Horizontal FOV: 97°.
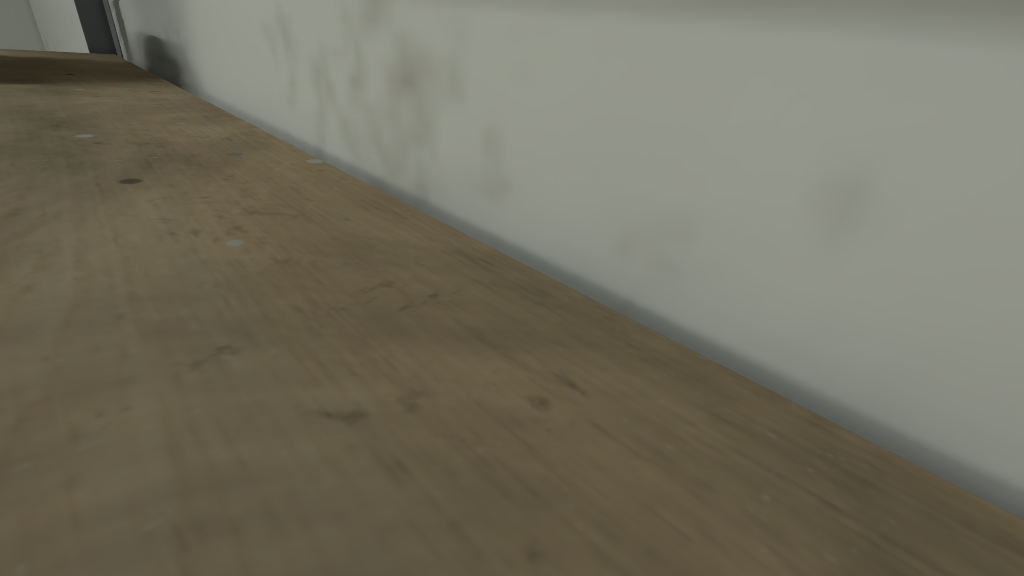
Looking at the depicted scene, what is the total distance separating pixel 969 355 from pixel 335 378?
183 mm

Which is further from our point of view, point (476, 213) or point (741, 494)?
point (476, 213)

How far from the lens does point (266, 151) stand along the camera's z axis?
345mm

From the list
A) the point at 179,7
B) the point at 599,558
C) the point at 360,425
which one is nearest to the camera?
the point at 599,558

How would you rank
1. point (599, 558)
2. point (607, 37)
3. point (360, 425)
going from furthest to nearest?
point (607, 37) → point (360, 425) → point (599, 558)

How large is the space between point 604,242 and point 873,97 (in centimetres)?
10.3

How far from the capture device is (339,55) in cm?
31.6

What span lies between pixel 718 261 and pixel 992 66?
0.278 ft

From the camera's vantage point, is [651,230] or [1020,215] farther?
[651,230]

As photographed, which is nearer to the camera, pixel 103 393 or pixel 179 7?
pixel 103 393

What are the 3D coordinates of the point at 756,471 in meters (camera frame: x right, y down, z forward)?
(0.065, 0.049, 0.122)

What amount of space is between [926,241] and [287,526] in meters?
0.179

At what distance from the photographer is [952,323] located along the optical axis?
130 mm

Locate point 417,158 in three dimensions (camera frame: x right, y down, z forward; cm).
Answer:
(-5.9, -8.1, 28.6)

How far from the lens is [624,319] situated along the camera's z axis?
0.604 feet

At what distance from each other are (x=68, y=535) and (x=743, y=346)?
0.196 meters

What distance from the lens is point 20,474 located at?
99mm

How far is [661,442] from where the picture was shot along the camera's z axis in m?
0.127

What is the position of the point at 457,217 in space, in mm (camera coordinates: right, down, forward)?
(-33, -42, 274)

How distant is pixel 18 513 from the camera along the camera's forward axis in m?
0.092

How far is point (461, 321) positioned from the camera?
170mm

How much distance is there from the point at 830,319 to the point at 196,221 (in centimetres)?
27.2

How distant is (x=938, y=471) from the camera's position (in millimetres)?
142
